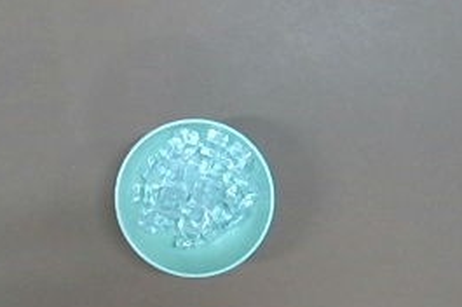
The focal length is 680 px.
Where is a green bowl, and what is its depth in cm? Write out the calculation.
Pixel: (203, 260)
Endpoints: (115, 197), (274, 197)
Size in the image = 274 - 115 = 159 px
True size: about 13.6 cm
Depth = focal length * true size / size in the image = 680 * 13.6 / 159 = 58.2 cm
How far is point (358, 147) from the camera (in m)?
0.61
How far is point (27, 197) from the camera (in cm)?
62.1
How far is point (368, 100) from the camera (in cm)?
61.2
